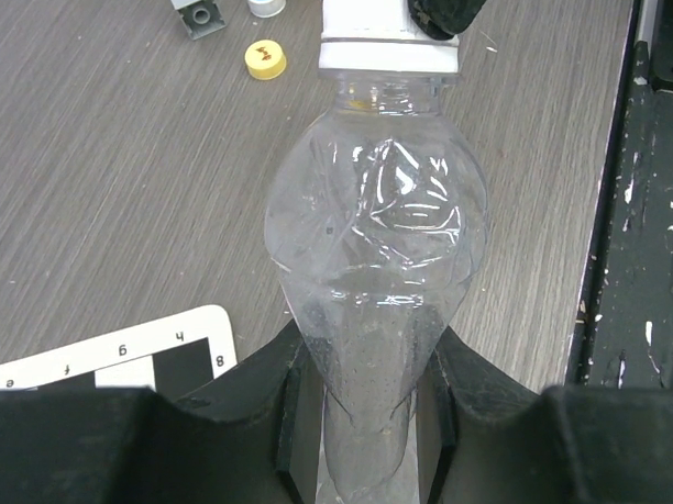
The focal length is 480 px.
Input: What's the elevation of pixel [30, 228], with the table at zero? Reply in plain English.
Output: Pixel [30, 228] is 0.0 cm above the table.
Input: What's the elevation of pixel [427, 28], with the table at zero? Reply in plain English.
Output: Relative to the table, the height of pixel [427, 28] is 21.8 cm.
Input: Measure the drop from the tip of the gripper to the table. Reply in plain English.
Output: The tool tip's height over the table is 14.4 cm.
